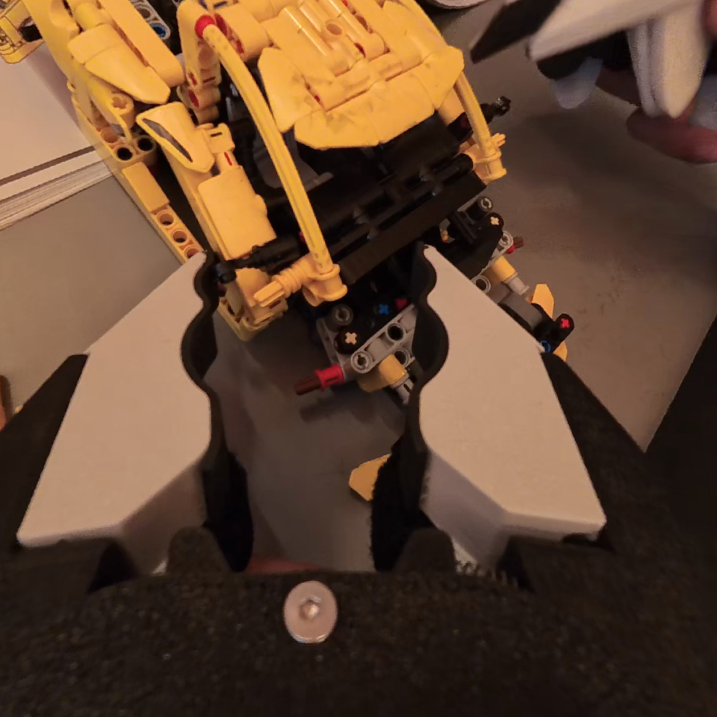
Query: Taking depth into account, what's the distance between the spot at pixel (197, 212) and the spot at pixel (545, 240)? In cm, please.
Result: 18.4 cm.
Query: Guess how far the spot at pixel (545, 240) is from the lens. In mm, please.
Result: 240 mm.
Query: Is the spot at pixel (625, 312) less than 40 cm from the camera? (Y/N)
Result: Y.
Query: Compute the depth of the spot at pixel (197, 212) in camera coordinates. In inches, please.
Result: 5.0 in.
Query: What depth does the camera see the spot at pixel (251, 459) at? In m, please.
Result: 0.152 m.
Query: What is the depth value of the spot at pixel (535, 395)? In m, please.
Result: 0.087 m.
